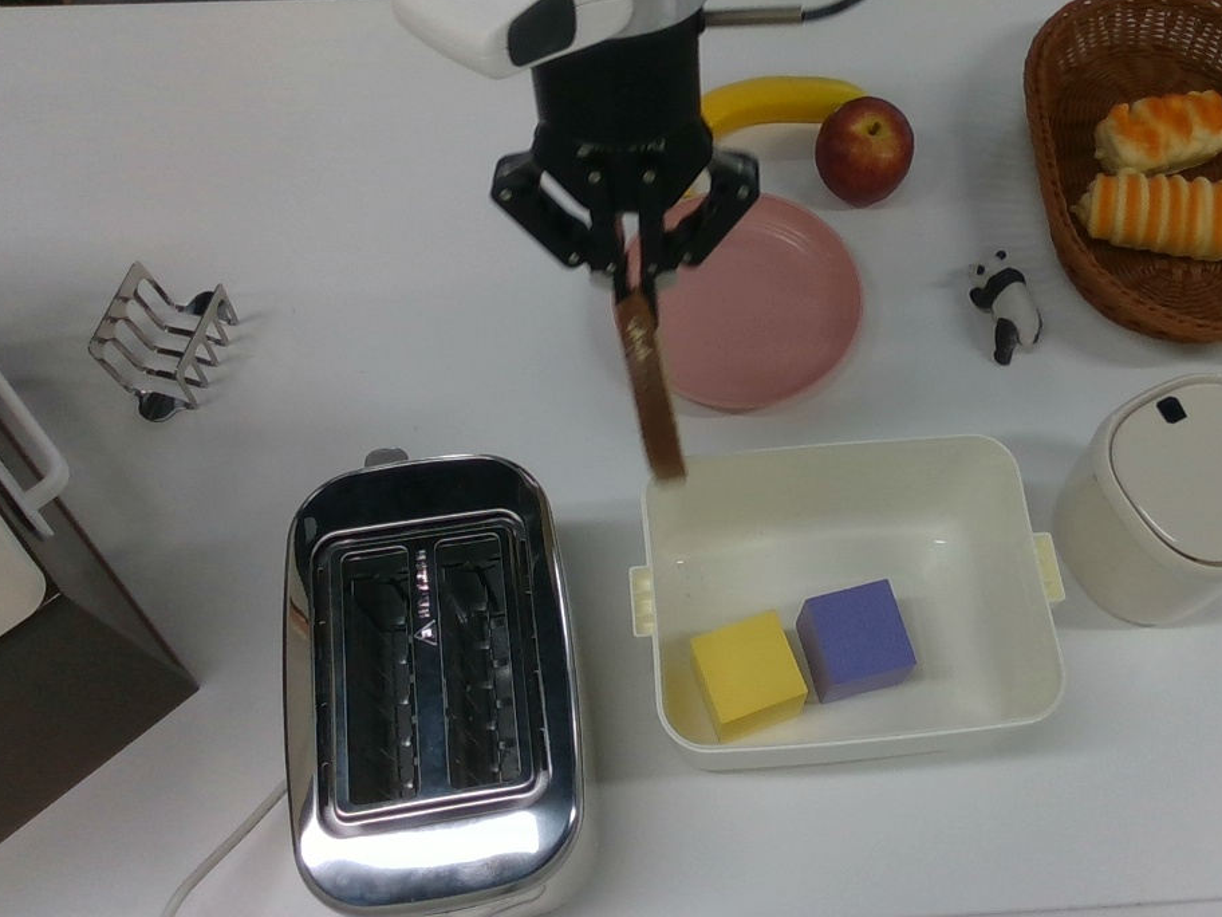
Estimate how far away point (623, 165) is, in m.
0.556
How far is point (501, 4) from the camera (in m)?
0.439
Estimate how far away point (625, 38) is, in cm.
50.2
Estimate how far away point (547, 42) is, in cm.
45.4
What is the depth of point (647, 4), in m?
0.468
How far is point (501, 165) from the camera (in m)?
0.576
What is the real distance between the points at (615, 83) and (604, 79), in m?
0.005
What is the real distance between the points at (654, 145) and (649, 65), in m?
0.057
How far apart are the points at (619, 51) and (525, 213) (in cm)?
11.2
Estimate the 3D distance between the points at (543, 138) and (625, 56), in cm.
7.5
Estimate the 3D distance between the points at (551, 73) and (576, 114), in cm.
2.0
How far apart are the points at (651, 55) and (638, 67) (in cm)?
0.7
